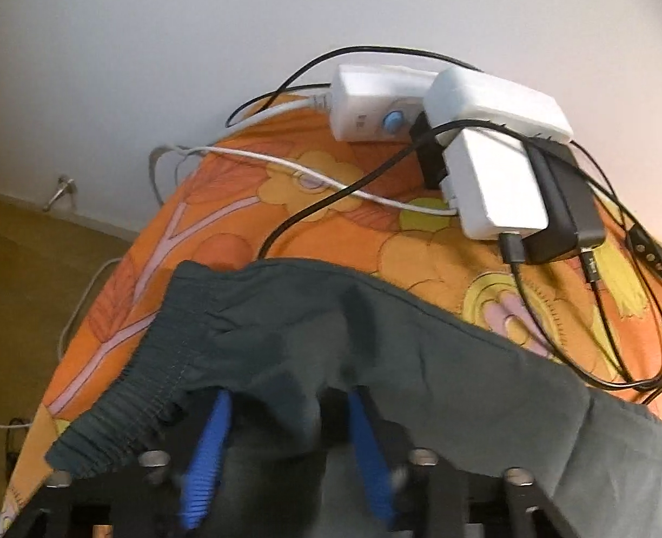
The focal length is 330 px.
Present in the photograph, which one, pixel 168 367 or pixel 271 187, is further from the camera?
pixel 271 187

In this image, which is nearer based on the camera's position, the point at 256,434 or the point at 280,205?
the point at 256,434

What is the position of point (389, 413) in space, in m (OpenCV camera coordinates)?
(0.023, 0.053, 0.115)

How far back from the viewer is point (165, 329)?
0.127 m

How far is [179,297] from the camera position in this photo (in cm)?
13.5

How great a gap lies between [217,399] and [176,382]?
0.029 m

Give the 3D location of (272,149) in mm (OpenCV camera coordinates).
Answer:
(-37, -81, 210)

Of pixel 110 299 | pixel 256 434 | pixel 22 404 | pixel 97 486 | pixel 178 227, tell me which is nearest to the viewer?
pixel 97 486

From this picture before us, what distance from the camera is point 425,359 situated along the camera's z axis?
12.6 centimetres

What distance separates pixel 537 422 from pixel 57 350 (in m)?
0.666

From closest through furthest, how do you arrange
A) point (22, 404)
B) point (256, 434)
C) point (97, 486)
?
point (97, 486) → point (256, 434) → point (22, 404)

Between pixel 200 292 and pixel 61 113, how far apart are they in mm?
467

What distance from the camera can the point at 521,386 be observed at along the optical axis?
0.409 feet

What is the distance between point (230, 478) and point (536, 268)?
7.55 inches

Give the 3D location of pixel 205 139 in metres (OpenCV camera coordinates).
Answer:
(-0.138, -0.151, 0.341)

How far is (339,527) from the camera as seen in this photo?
86mm

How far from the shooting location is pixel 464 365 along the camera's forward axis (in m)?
0.127

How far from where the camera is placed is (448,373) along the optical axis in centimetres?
12.4

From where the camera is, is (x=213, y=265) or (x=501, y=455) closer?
(x=501, y=455)

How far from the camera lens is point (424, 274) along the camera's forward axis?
164 millimetres

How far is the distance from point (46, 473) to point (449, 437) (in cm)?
18.0

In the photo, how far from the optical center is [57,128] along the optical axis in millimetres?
362
